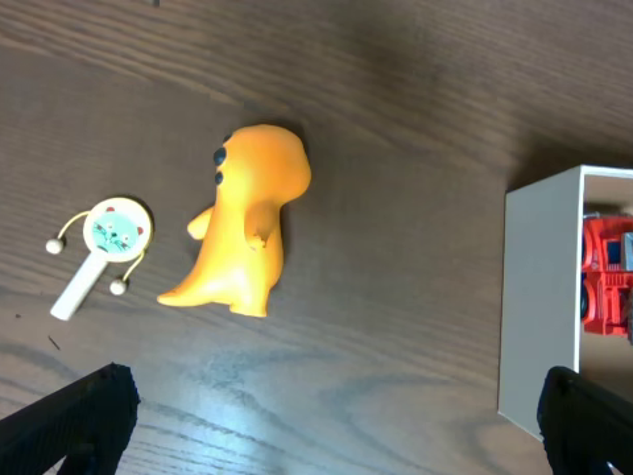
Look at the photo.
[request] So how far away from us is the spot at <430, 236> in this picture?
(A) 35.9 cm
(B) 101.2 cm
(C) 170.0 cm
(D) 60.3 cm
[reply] (A) 35.9 cm
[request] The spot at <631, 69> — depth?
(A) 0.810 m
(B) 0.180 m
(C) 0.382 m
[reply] (C) 0.382 m
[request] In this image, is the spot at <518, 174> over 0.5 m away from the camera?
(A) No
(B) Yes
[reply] (A) No
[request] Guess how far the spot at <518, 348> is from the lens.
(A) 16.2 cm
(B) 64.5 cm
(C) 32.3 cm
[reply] (C) 32.3 cm
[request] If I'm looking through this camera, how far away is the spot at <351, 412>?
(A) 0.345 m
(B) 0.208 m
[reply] (A) 0.345 m
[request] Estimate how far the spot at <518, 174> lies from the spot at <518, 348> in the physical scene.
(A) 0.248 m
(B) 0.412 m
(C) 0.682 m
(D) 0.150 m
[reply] (D) 0.150 m
